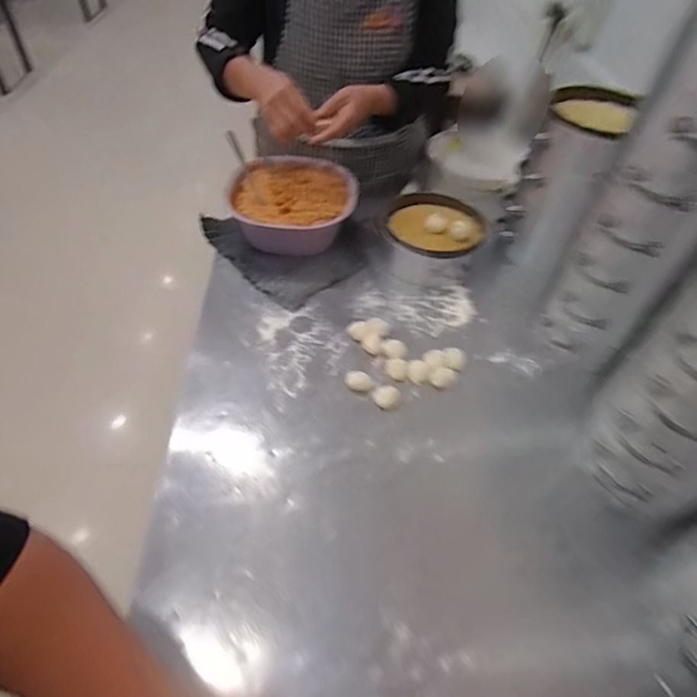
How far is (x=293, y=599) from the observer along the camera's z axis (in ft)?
1.631

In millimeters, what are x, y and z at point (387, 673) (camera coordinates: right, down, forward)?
(38, 319, 455)

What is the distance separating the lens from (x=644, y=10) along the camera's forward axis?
3.342 feet

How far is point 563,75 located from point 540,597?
1.164m

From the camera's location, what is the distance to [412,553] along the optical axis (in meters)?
0.539

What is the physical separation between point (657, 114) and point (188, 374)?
26.67 inches

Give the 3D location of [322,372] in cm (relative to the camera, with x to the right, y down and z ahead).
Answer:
(-3.9, 3.6, 68.9)

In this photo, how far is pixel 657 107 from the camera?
53.9cm

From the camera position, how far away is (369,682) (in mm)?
449

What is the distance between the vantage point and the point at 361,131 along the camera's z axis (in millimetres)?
962

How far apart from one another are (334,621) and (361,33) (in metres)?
1.007

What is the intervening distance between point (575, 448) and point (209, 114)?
822 millimetres

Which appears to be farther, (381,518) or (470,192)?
(470,192)

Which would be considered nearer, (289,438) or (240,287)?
(289,438)

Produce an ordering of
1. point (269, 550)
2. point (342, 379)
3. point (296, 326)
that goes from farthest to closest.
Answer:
1. point (296, 326)
2. point (342, 379)
3. point (269, 550)

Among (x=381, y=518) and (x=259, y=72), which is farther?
(x=259, y=72)

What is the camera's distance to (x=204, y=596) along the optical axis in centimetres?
48.9

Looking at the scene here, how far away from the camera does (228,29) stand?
92.5cm

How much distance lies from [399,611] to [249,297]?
1.679 feet

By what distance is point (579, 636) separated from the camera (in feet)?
1.627

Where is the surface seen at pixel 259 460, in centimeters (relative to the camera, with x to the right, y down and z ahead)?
(-11.3, 14.3, 59.1)

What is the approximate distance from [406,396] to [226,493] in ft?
0.901

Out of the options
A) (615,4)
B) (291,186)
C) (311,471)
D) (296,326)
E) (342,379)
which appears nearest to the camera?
(311,471)
